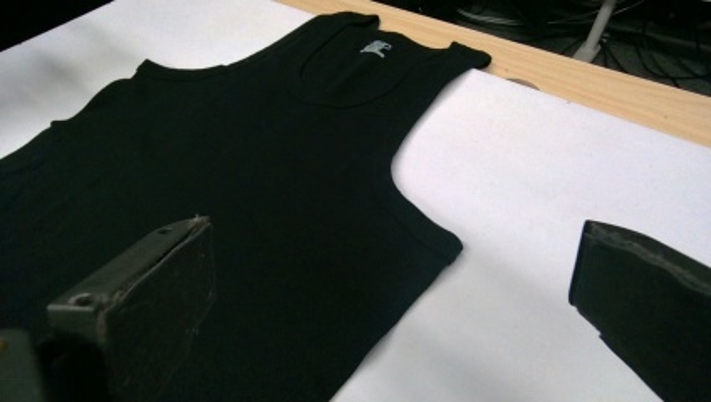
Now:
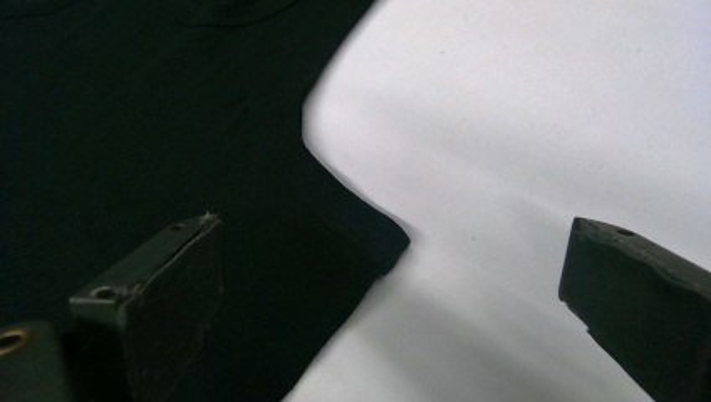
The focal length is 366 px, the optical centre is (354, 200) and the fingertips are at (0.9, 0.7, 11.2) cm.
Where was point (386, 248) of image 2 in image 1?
[450, 249]
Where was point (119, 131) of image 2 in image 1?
[263, 167]
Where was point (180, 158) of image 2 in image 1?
[309, 187]
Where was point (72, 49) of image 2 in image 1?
[218, 108]
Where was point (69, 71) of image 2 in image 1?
[218, 123]
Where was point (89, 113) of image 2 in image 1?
[238, 153]
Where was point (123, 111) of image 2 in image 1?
[263, 154]
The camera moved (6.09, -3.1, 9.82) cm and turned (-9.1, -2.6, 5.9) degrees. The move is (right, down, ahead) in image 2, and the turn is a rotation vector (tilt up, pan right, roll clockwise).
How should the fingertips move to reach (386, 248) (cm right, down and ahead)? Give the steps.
Same point in image 1: (450, 249)
Lens distortion: small
With the camera's turn undone = (450, 249) rotated by (9.1, 2.6, -5.9) degrees = (469, 180)
Shift in x = 469 − 386 = 83 px
Pixels from centre = 469 − 354 = 115 px
Depth = (focal length × move right − pixels from centre × move ahead) / shift = (366 × 6.09 − 115 × 9.82) / 83 = (2228.94 − 1129.3) / 83 = 1099.64 / 83 = 13.2 cm
Right of the camera = (x − centre x) × depth / focal length = (386 − 354) × 13.2 / 366 = 1.2 cm
Down from the camera = (y − centre y) × depth / focal length = (248 − 200) × 13.2 / 366 = 1.7 cm
Offset = (right, down, depth) − fingertips = (1.2, 1.7, 13.2) − (0.9, 0.7, 11.2) = (0.3, 1.0, 2.0) cm
Between the fingers? no
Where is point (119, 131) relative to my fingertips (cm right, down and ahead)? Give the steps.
Same point in image 1: (263, 167)
Lens distortion: small
With the camera's turn undone = (263, 167) rotated by (9.1, 2.6, -5.9) degrees = (272, 117)
Shift in x = 272 − 119 = 153 px
Pixels from centre = 272 − 354 = -82 px
Depth = (focal length × move right − pixels from centre × move ahead) / shift = (366 × 6.09 − (-82) × 9.82) / 153 = (2228.94 − (-805.24)) / 153 = 3034.18 / 153 = 19.8 cm
Right of the camera = (x − centre x) × depth / focal length = (119 − 354) × 19.8 / 366 = -12.7 cm
Down from the camera = (y − centre y) × depth / focal length = (131 − 200) × 19.8 / 366 = -3.7 cm
Offset = (right, down, depth) − fingertips = (-12.7, -3.7, 19.8) − (0.9, 0.7, 11.2) = (-13.6, -4.4, 8.6) cm
Between the fingers? no
